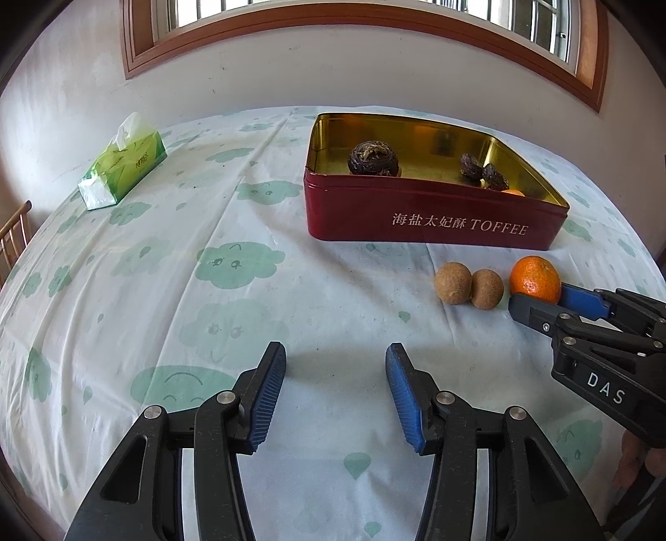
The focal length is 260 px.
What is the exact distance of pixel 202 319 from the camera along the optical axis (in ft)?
0.460

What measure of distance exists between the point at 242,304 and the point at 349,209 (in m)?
0.091

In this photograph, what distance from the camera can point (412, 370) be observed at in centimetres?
9.5

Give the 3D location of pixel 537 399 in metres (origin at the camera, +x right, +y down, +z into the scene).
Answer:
(0.119, 0.070, 0.104)

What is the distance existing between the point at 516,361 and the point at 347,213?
14.5cm

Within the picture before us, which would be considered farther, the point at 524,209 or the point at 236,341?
the point at 524,209

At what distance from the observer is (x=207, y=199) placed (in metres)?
0.224

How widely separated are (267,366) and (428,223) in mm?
140

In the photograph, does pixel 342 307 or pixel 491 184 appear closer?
pixel 342 307

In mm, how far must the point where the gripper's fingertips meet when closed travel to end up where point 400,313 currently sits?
44

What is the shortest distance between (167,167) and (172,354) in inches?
12.11

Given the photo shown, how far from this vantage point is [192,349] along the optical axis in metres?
0.128

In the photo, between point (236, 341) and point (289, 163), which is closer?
point (236, 341)

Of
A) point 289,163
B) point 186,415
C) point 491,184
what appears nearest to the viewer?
point 186,415

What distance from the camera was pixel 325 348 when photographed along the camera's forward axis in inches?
5.17

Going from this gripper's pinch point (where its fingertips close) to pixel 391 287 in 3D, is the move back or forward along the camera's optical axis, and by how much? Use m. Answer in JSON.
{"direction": "forward", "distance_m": 0.026}

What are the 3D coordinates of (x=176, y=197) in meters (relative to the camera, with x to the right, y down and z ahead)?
(-0.176, -0.094, 0.234)

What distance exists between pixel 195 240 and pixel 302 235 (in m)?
0.091

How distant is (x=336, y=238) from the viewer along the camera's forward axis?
0.181 meters

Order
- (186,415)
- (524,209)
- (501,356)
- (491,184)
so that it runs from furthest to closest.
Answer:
(491,184) > (524,209) > (501,356) > (186,415)

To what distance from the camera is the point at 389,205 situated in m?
0.160

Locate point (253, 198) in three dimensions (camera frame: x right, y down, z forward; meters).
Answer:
(-0.076, -0.078, 0.222)

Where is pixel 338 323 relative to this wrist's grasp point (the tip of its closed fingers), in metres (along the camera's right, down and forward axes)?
(0.002, -0.012, 0.010)

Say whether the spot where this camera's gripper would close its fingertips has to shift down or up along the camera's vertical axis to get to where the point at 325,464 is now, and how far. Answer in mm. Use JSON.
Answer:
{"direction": "down", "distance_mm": 47}

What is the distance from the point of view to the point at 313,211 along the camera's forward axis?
16.9 cm

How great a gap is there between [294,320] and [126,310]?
0.130 meters

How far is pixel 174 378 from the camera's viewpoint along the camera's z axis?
115 millimetres
